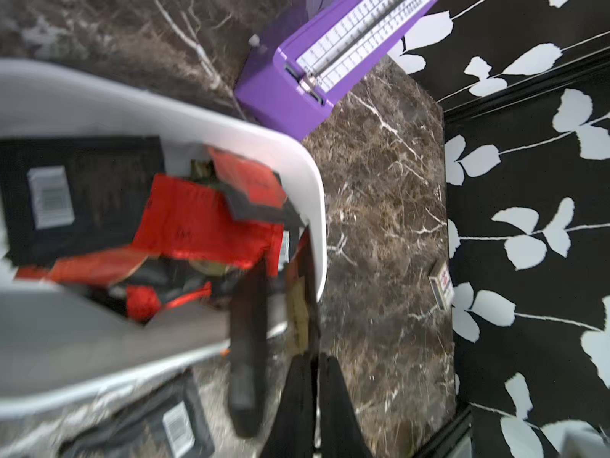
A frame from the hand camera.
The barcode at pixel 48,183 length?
Approximately 36 mm.
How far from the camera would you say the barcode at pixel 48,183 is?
Approximately 157 mm.
